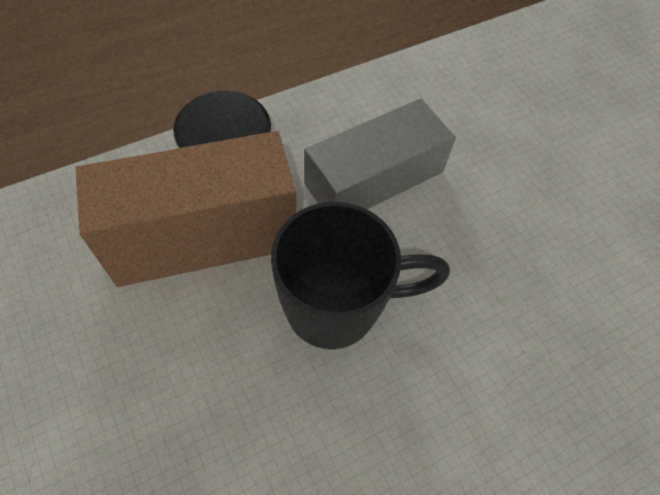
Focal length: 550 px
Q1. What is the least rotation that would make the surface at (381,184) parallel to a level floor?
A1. 90°

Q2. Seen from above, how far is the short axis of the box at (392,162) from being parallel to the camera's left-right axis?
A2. 55°

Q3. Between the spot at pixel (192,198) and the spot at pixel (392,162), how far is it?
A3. 0.164 m

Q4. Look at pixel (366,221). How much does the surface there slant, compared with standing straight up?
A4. 2°

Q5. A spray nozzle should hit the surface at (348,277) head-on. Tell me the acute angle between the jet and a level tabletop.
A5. 90°

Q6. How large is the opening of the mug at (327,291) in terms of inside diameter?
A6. 0.080 m

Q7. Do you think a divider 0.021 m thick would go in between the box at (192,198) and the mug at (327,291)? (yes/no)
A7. no

